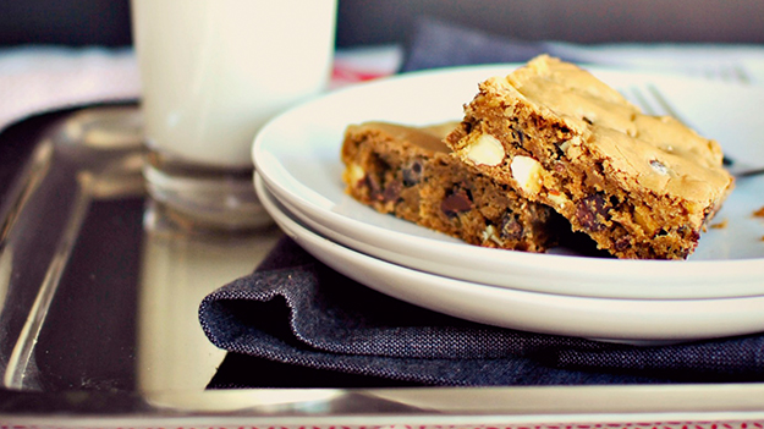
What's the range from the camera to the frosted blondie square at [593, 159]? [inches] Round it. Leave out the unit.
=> 14
